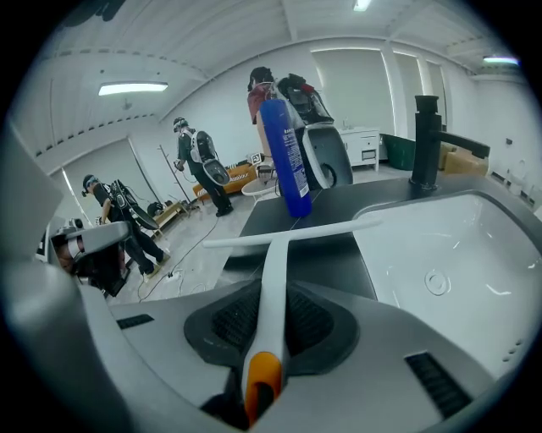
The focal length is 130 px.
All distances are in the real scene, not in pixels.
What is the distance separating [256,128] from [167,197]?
2.942 meters

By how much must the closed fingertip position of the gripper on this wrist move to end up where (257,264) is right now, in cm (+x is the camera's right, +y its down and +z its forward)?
(-1.6, 1.6, 7.4)

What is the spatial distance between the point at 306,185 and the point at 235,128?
316.1cm

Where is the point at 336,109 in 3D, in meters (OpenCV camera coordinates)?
(1.241, -2.132, 1.917)

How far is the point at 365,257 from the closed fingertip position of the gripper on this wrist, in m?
0.128

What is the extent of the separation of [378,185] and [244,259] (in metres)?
0.327

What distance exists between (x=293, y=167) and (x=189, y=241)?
223.0cm

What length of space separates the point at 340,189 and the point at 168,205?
138.33 inches

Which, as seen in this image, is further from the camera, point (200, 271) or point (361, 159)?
point (361, 159)

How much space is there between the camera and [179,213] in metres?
3.125

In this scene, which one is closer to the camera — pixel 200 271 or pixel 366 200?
pixel 366 200

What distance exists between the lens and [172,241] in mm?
2028

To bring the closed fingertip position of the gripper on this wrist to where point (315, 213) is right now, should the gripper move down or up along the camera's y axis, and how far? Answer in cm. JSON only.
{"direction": "up", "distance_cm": 6.1}

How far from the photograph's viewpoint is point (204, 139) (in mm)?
1520

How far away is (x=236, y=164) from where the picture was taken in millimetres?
3007

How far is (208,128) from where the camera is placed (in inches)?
100.05

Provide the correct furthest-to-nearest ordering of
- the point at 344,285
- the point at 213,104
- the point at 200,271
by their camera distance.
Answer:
1. the point at 213,104
2. the point at 200,271
3. the point at 344,285

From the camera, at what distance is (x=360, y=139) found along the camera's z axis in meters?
1.757

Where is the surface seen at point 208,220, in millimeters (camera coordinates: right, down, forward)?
(-1227, 52, 2270)

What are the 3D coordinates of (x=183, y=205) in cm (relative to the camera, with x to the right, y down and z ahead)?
(-226.7, -29.4, 282.2)

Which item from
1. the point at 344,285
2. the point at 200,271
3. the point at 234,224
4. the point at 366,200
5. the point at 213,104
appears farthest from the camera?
the point at 213,104

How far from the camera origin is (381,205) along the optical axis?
19.8 cm

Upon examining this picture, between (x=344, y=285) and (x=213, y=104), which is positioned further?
(x=213, y=104)

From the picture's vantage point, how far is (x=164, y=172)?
9.129ft

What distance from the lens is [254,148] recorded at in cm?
272.6

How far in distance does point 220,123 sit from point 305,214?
337.8cm

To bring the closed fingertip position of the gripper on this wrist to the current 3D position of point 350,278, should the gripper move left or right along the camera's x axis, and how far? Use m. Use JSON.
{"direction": "right", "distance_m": 0.094}
